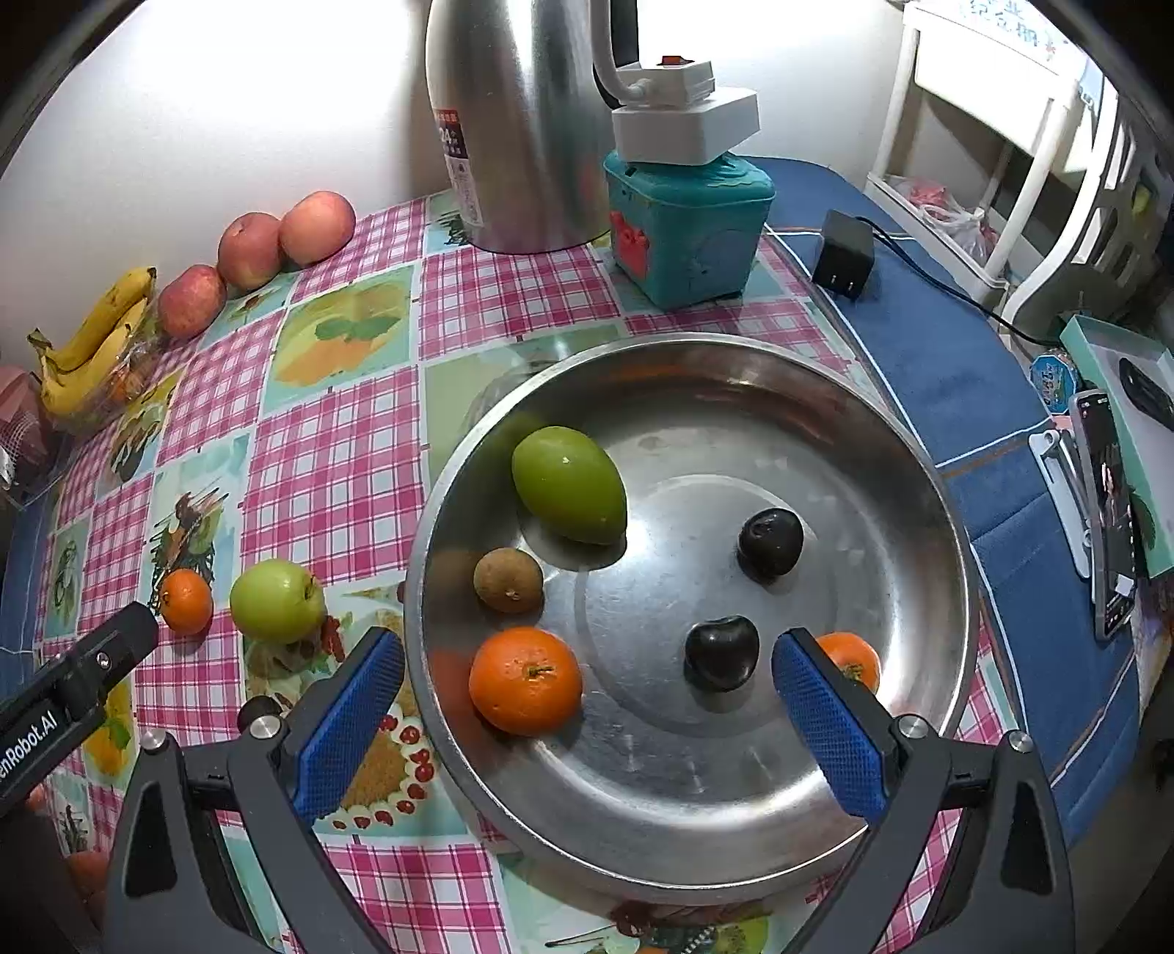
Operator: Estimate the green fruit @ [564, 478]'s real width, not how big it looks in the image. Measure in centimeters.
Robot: 3.7 centimeters
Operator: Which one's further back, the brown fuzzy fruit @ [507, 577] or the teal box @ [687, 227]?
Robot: the teal box
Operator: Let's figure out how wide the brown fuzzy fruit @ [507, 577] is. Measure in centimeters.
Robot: 2.7 centimeters
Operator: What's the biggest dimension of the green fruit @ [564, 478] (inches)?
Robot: 2.2 inches
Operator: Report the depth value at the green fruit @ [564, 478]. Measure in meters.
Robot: 0.171 meters
